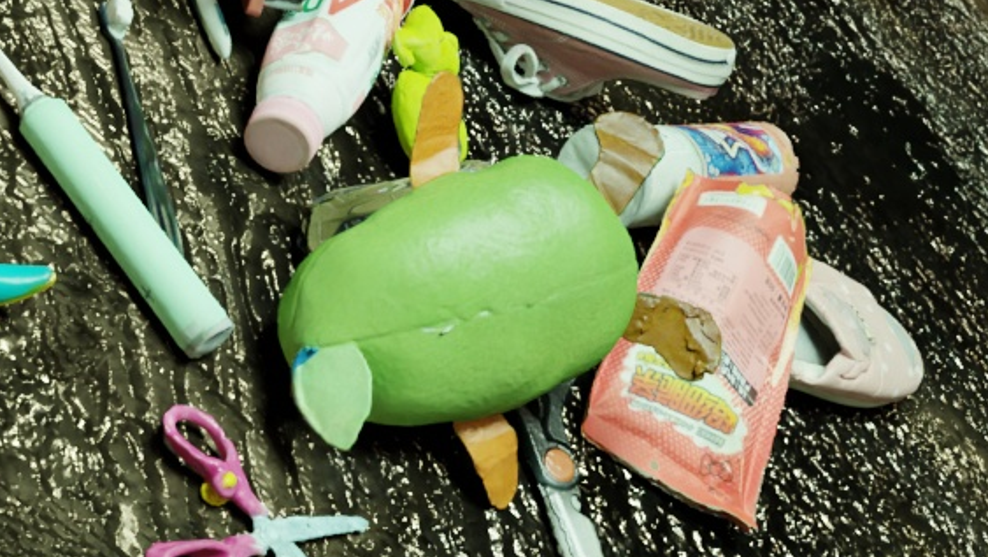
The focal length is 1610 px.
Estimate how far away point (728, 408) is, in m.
0.936
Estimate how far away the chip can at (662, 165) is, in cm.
111.4
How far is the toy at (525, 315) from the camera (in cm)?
81.9
